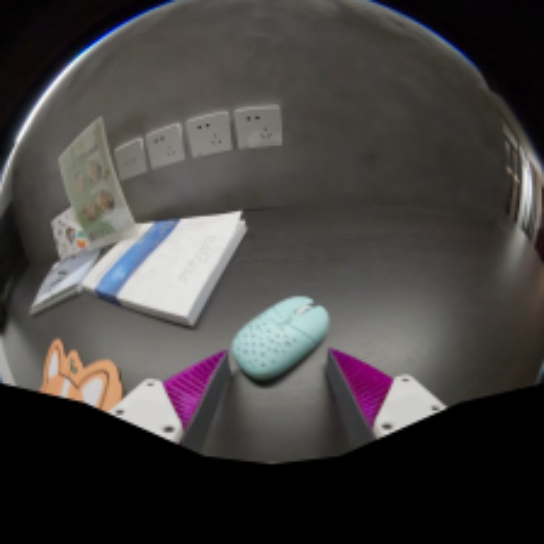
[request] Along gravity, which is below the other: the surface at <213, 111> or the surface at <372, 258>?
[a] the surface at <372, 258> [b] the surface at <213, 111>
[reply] a
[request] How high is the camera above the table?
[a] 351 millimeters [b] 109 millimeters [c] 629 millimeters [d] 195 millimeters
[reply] d
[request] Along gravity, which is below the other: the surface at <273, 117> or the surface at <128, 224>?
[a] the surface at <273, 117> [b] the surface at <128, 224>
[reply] b
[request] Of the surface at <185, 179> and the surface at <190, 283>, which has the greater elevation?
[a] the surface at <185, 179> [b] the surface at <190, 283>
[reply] a
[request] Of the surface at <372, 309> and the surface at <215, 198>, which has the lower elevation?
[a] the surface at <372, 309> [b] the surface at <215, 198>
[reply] a
